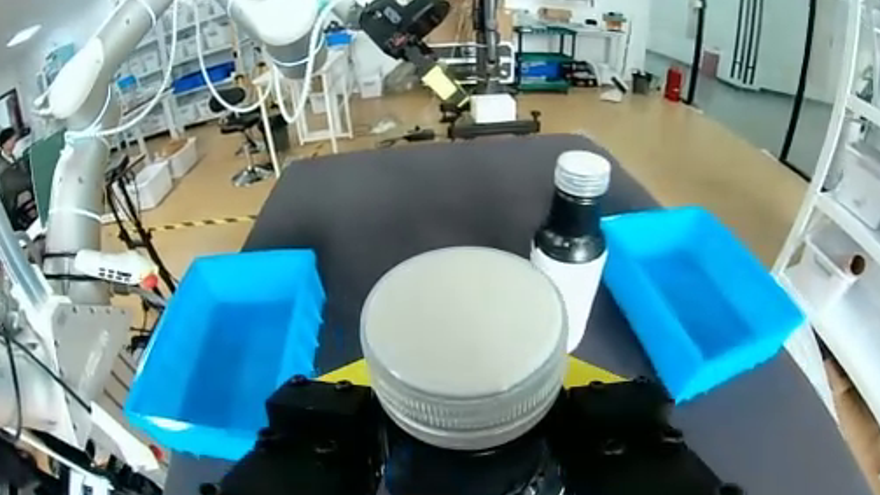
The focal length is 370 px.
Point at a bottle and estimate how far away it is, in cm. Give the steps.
Location: (567, 249)
Endpoints: (535, 239), (606, 258)
Size in pixels = √((606 − 535)² + (258 − 239)²) = 73 px
True size ≈ 6.0 cm
Distance = focal length × true size / size in pixels = 370 × 6.0 / 73 = 30.4 cm
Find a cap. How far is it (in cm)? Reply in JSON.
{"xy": [462, 326], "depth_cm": 7.9}
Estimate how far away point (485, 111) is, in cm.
257.4
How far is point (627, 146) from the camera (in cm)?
271.6
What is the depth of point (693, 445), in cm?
25.1
